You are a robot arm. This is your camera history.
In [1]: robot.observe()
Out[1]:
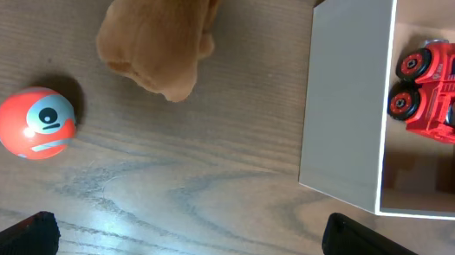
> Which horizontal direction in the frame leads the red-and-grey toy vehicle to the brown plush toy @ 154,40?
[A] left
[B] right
[A] left
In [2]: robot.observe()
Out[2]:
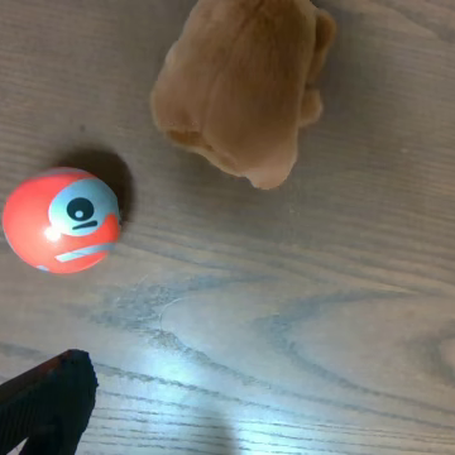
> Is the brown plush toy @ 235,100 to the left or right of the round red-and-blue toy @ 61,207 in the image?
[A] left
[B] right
[B] right
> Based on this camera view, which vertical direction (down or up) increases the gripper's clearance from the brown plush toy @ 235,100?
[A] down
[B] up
[A] down
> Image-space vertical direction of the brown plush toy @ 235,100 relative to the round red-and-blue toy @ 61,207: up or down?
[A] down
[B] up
[B] up
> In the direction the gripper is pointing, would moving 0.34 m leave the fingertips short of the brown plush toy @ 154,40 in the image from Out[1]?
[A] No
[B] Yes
[A] No
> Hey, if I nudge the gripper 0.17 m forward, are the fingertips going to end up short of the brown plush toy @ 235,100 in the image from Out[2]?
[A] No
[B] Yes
[A] No
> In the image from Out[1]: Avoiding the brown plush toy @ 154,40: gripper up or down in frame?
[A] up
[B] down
[B] down
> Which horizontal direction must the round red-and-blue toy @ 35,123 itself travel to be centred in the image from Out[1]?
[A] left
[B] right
[B] right
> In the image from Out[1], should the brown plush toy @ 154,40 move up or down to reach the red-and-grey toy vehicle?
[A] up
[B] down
[B] down
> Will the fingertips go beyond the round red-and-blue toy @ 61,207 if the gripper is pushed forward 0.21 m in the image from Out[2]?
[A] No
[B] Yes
[B] Yes
